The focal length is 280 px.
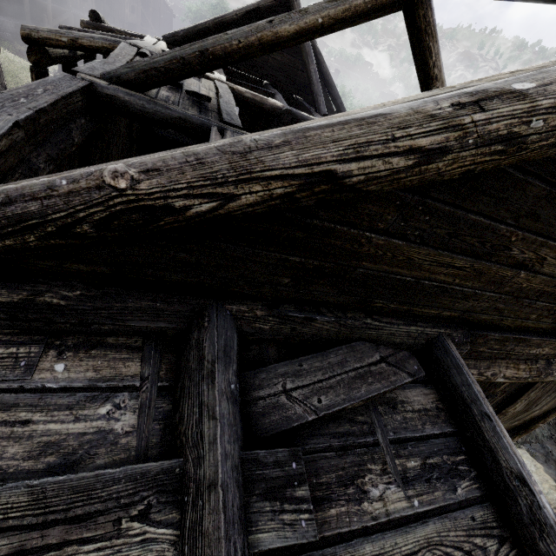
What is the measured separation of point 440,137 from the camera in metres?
1.19

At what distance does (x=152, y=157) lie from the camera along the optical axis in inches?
49.6

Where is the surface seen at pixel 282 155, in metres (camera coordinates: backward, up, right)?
(-1.20, 0.53, 0.02)

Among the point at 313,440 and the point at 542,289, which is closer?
the point at 313,440

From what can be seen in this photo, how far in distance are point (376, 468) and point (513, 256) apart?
73.9 inches

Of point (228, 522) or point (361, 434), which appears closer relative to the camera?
point (228, 522)

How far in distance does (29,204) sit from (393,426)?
260 cm

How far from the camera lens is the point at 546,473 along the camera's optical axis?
9320 millimetres

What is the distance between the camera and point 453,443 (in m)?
2.22

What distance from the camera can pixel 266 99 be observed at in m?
9.22

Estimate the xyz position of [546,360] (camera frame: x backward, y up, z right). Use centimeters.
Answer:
(-374, -110, 361)

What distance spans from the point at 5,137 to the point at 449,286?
410cm

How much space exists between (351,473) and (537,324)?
303cm

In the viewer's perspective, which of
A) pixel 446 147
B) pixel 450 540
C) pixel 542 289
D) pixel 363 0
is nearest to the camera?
pixel 446 147

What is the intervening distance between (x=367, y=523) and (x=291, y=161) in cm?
205

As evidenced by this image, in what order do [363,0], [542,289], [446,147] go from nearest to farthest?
[446,147], [542,289], [363,0]

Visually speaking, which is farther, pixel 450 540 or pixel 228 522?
pixel 450 540

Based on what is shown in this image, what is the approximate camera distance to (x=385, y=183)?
1.31 meters

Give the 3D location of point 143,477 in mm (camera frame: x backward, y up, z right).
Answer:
(-1310, -939, -632)

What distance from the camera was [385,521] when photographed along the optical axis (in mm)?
1680

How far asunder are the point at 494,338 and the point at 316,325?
237 centimetres

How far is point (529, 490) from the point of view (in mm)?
1993

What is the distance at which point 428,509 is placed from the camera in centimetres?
182
